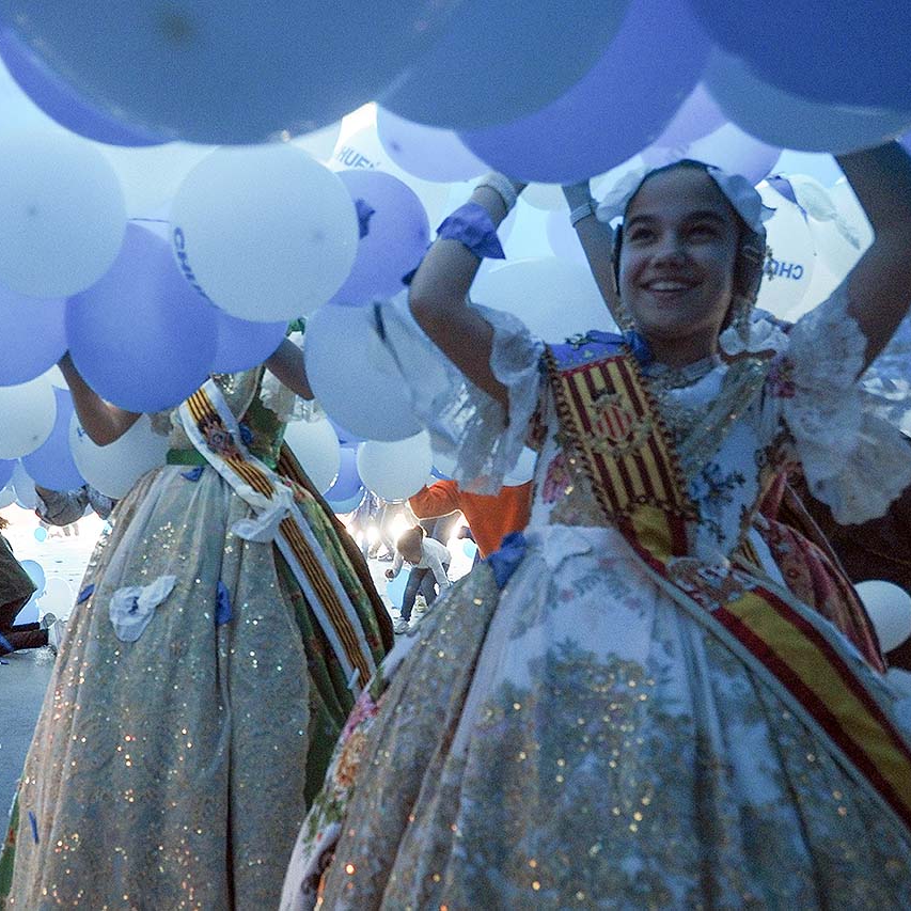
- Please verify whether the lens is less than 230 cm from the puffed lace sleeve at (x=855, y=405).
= yes
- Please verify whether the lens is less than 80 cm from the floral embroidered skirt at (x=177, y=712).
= no
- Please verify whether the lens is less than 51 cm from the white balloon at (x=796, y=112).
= no
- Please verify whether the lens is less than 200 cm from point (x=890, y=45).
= yes
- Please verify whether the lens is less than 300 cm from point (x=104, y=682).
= yes
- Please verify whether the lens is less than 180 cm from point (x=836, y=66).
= yes
